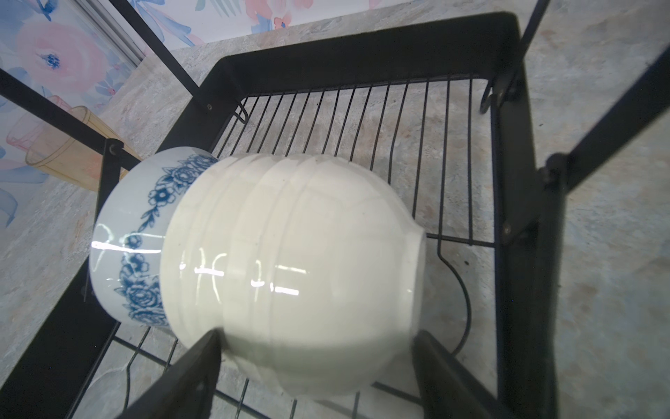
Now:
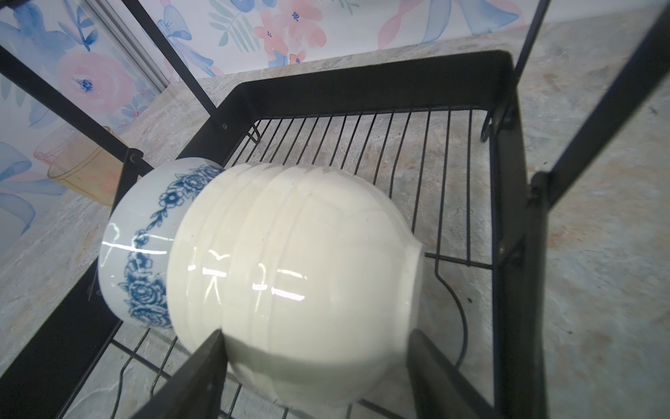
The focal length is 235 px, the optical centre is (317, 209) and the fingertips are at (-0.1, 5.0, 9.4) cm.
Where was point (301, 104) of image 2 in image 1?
[290, 79]
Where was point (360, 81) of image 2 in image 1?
[353, 51]
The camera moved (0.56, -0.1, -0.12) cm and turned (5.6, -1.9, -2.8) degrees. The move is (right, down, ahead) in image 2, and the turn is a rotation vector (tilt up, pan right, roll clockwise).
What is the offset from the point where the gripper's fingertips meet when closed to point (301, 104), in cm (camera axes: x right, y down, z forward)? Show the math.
In image 1: (290, 79)
Lens distortion: small
With the camera's turn undone = (290, 79) rotated by (-5.6, 1.9, 2.8) degrees = (304, 107)
Shift in x = 304 − 301 = 3 px, too small to triangulate
Depth ≈ 28.9 cm
Right of the camera ≈ -1.9 cm
Down from the camera ≈ -12.2 cm
Offset = (right, down, depth) − fingertips = (-1.9, -12.2, 28.9) − (-0.1, 5.0, 9.4) = (-1.8, -17.2, 19.5) cm
If I closed now, would that point be between the fingertips? no
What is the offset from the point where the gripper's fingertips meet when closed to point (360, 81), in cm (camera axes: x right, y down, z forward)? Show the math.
In image 1: (353, 51)
Lens distortion: small
With the camera's turn undone = (353, 51) rotated by (-5.6, 1.9, 2.8) degrees = (365, 84)
Shift in x = 365 − 360 = 5 px, too small to triangulate
Depth ≈ 23.5 cm
Right of the camera ≈ 4.4 cm
Down from the camera ≈ -12.1 cm
Offset = (right, down, depth) − fingertips = (4.4, -12.1, 23.5) − (-0.1, 5.0, 9.4) = (4.5, -17.1, 14.1) cm
If I closed now, would that point be between the fingertips? no
